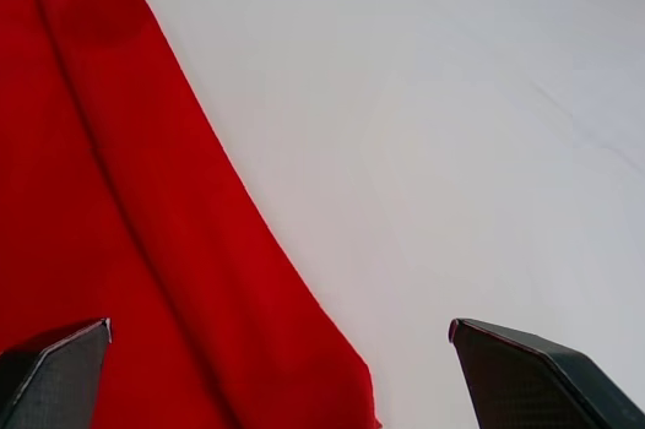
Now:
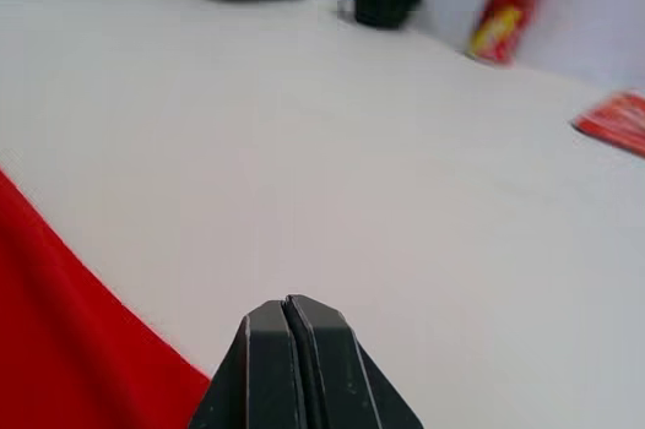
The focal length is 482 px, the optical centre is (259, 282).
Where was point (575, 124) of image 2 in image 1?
out of view
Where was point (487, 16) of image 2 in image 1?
out of view
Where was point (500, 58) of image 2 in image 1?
out of view
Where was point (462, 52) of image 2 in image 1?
out of view
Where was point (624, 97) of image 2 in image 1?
out of view
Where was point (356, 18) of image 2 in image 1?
out of view
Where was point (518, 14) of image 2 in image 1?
out of view
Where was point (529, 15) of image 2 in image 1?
out of view
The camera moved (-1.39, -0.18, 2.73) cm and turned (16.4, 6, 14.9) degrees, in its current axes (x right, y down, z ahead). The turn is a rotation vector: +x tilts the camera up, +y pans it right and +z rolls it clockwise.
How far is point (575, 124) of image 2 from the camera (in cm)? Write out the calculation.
Match in image 1: out of view, so can't triangulate
Depth by eye ≈ 42.4 cm
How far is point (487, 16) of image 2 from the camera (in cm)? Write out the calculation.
Match in image 1: out of view, so can't triangulate
Depth by eye ≈ 53.3 cm
